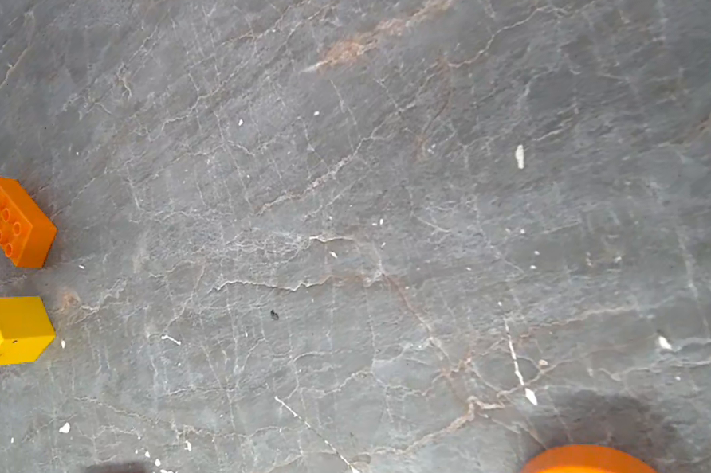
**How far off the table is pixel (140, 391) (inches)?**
0.0 inches.

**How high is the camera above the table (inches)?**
9.1 inches.

